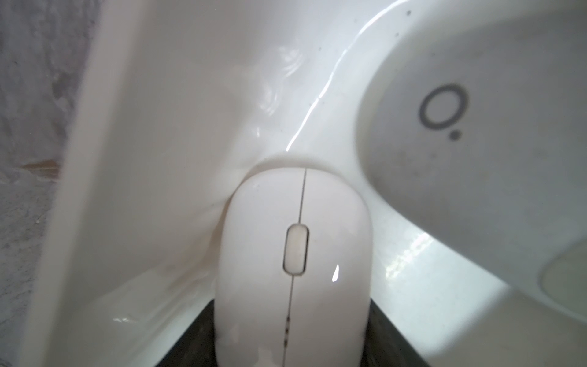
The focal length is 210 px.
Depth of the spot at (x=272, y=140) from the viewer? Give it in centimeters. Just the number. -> 7.8
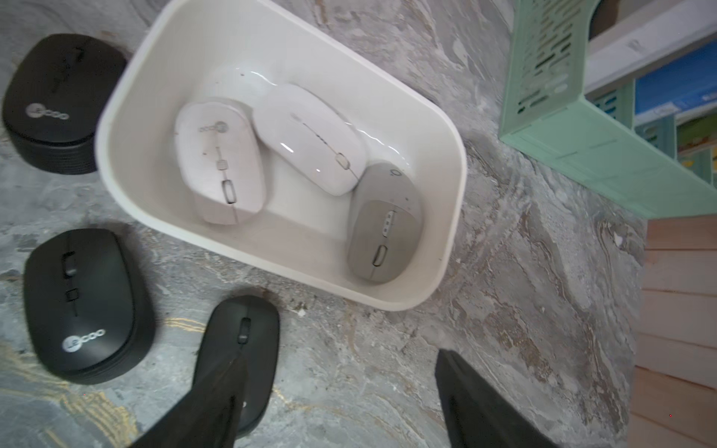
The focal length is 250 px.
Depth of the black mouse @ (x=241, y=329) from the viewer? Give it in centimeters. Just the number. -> 19.1
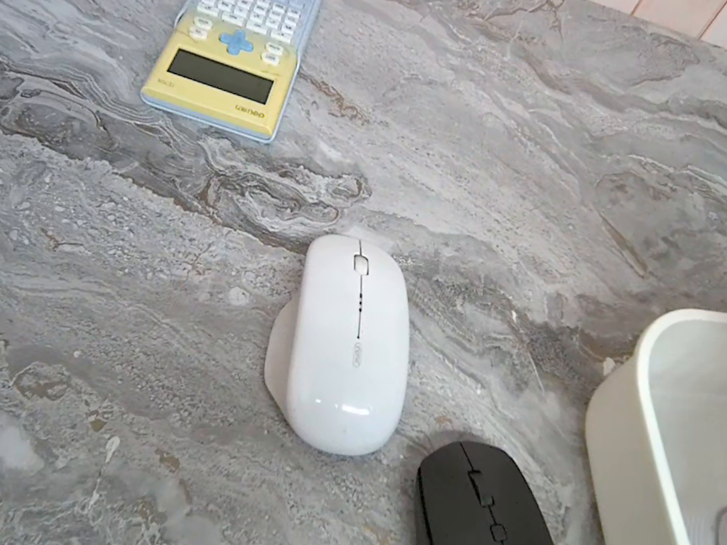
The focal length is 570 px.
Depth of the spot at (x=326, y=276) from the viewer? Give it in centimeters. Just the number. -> 27.8
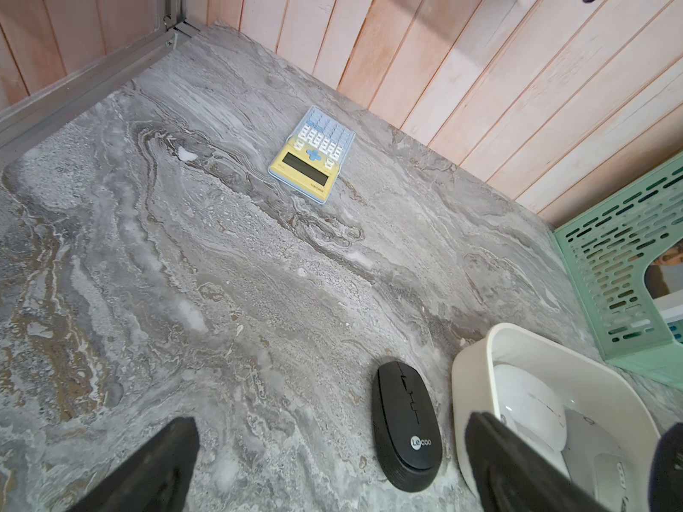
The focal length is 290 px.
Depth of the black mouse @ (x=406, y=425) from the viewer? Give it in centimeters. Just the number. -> 24.0
